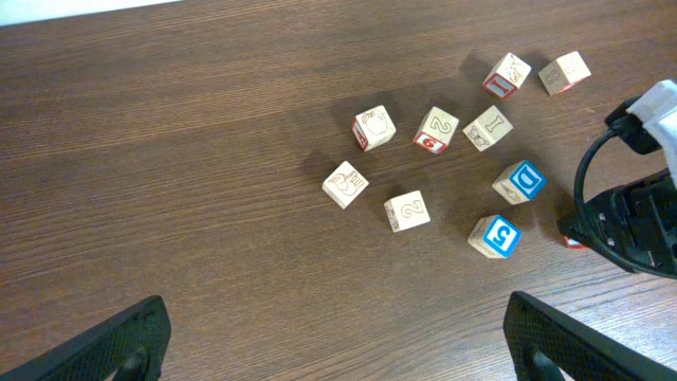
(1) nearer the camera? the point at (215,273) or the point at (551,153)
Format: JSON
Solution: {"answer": "point at (215,273)"}
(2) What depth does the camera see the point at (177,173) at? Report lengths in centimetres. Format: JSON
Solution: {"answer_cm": 33.2}
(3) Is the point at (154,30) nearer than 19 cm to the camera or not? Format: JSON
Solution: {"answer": false}
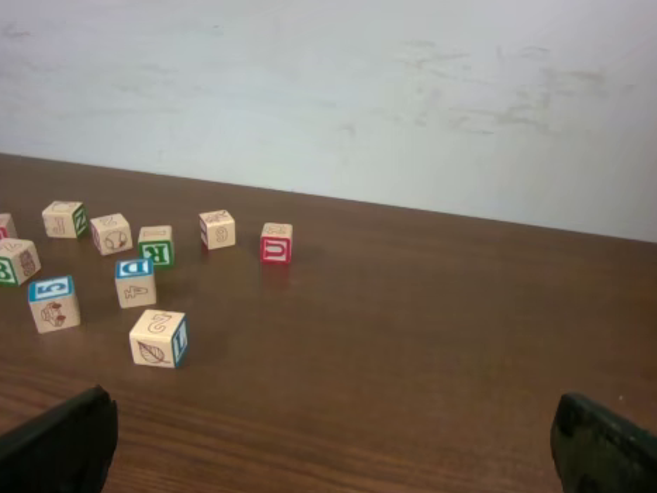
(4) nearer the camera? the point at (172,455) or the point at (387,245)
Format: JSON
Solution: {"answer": "point at (172,455)"}
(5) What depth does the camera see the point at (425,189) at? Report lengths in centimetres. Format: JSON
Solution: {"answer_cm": 61.9}
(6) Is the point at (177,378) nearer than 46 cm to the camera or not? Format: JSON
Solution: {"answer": true}
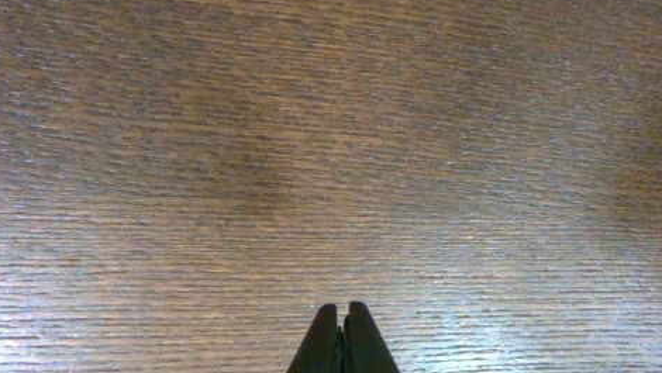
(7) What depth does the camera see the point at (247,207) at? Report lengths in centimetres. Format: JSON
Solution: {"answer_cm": 12.0}
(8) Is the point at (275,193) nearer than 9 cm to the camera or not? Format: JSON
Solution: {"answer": false}
